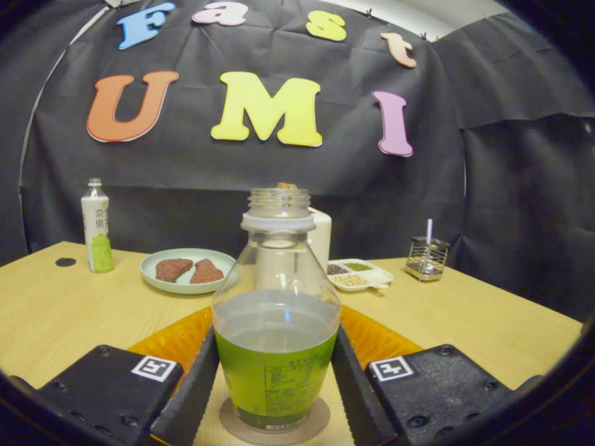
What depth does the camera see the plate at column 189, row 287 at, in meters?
0.327 m
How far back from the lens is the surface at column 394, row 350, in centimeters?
8.5 cm
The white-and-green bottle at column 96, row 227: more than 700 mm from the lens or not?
no
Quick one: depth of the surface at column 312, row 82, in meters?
0.628 m
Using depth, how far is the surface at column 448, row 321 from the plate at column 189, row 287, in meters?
0.420 m
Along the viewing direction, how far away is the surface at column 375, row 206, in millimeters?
729 mm
